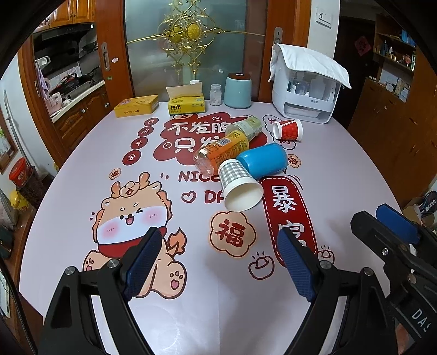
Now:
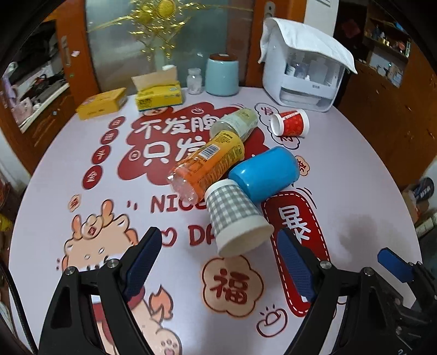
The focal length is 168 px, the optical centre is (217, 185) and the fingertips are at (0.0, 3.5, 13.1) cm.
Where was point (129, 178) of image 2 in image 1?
[162, 159]
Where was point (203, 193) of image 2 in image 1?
[217, 168]
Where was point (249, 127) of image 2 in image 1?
[254, 130]
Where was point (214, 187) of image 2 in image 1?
[225, 162]
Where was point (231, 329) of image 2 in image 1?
[229, 267]
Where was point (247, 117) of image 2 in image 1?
[253, 123]
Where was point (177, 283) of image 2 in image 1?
[192, 227]
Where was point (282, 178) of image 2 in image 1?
[274, 164]
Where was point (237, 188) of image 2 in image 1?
[241, 164]
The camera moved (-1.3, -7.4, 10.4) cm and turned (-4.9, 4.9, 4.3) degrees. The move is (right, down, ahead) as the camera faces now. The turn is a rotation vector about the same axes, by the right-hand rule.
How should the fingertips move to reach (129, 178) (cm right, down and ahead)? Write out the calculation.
Match in image 1: (162, 159)
Lens distortion: noticeable, but triangulation still works here
With the camera's turn undone = (162, 159) rotated by (4.9, -4.9, -4.3) degrees = (142, 148)
Parallax in y = 148 - 178 = -30 px
Pixels from centre = 148 - 185 = -37 px
Depth = (focal length · move down - pixels from centre · move ahead) / parallax = (168 · (-7.4) - (-37) · 10.4) / (-30) = (-1243.2 - (-384.8)) / (-30) = -858.4 / (-30) = 28.6 cm
Right of the camera ≈ -16.7 cm
Down from the camera ≈ -1.2 cm
Offset = (right, down, depth) - fingertips = (-16.7, -1.2, 28.6) - (0.0, 3.5, 13.1) = (-16.7, -4.7, 15.5) cm
Between the fingers? no
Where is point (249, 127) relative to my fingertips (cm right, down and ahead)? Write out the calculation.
Match in image 1: (254, 130)
Lens distortion: small
With the camera's turn undone = (254, 130) rotated by (4.9, -4.9, -4.3) degrees = (235, 112)
Parallax in y = 112 - 127 = -15 px
Pixels from centre = 112 - 185 = -73 px
Depth = (focal length · move down - pixels from centre · move ahead) / parallax = (168 · (-7.4) - (-73) · 10.4) / (-15) = (-1243.2 - (-759.2)) / (-15) = -484 / (-15) = 32.3 cm
Right of the camera ≈ 6.4 cm
Down from the camera ≈ -11.7 cm
Offset = (right, down, depth) - fingertips = (6.4, -11.7, 32.3) - (0.0, 3.5, 13.1) = (6.4, -15.2, 19.2) cm
Between the fingers? no
